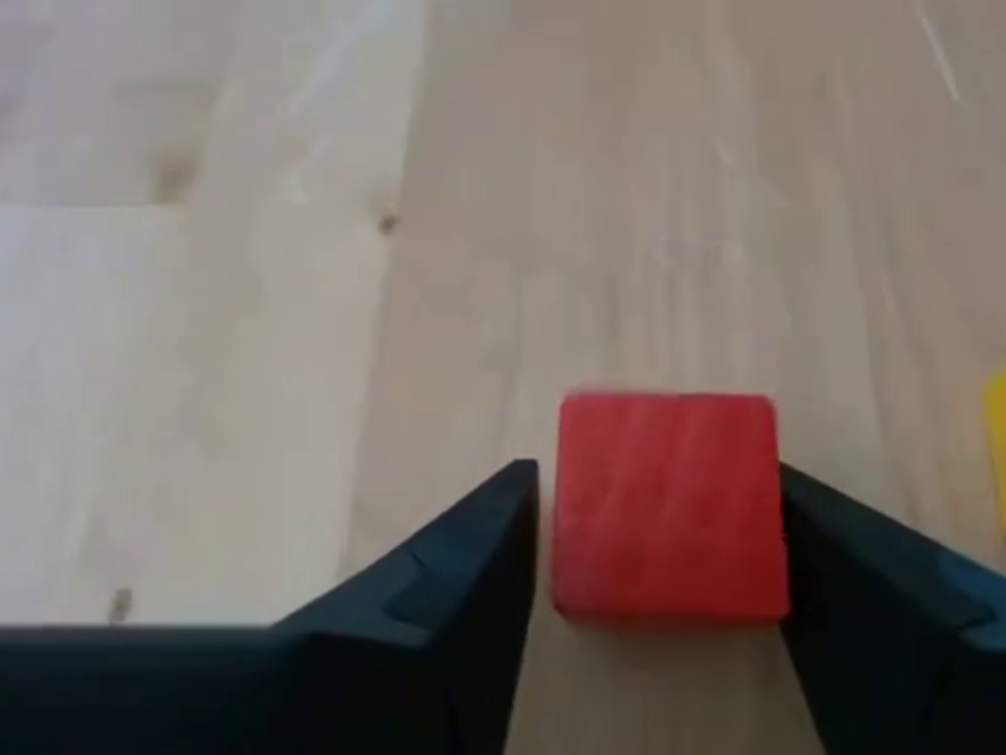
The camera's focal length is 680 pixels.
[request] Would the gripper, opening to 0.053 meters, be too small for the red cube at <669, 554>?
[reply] Nope.
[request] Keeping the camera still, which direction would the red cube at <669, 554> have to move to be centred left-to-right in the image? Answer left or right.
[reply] left
